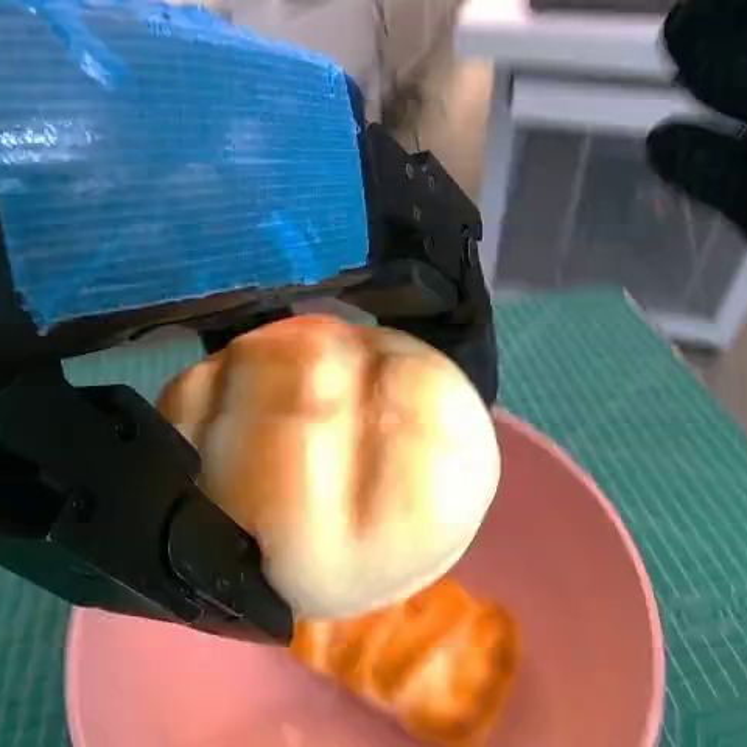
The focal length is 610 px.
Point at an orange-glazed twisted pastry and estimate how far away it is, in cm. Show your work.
Position in the image: (420, 662)
Edges: (377, 707), (451, 579)
Size in pixels = √((451 - 377)² + (707 - 579)²) = 148 px
True size ≈ 5.4 cm
Distance = focal length · true size / size in pixels = 610 · 5.4 / 148 = 22.3 cm
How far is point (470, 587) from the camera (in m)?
0.272
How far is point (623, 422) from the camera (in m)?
0.379
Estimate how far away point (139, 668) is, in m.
0.211
